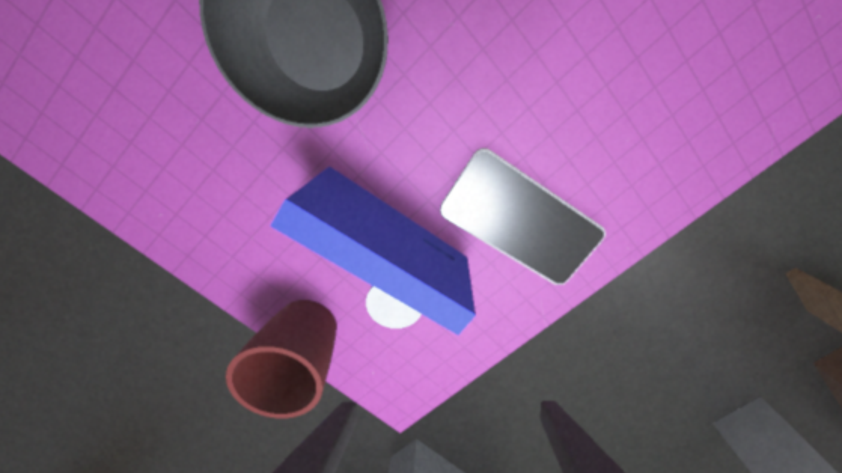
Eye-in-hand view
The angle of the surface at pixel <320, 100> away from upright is 40°.
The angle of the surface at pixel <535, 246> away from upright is 90°.
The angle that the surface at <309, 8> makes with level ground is 0°.
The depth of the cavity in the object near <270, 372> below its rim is 8.8 cm.
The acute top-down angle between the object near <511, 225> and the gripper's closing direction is 32°.
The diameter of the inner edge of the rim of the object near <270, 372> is 7.4 cm.
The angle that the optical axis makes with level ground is 68°.
